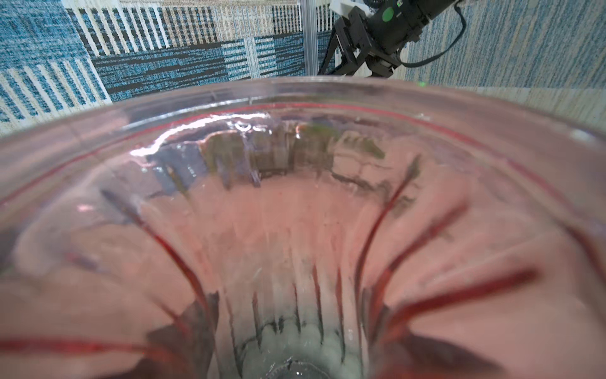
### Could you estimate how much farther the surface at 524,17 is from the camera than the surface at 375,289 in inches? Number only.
11.0

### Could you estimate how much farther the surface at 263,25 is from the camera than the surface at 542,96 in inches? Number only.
6.0

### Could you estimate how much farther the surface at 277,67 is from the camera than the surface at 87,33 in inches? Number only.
12.2

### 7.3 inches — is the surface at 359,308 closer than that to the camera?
Yes

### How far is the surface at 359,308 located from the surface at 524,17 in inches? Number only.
23.5

